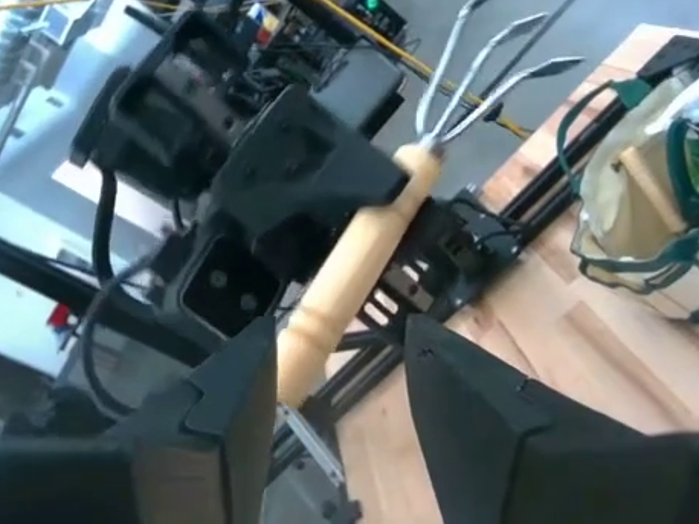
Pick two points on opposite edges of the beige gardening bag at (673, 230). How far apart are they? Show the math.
Physical size ≈ 21.7 cm
Endpoints: (673, 80), (673, 316)
Size in pixels = 316 - 80 = 236 px
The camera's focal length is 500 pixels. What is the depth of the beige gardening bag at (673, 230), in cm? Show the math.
Distance from the camera = focal length * physical size / size in pixels = 500 * 21.7 / 236 = 46.0 cm
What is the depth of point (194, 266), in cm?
22.3
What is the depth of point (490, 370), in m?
0.078
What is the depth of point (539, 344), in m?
0.594
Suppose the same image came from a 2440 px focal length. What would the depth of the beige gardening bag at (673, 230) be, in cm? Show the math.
Distance from the camera = focal length * physical size / size in pixels = 2440 * 21.7 / 236 = 224.4 cm
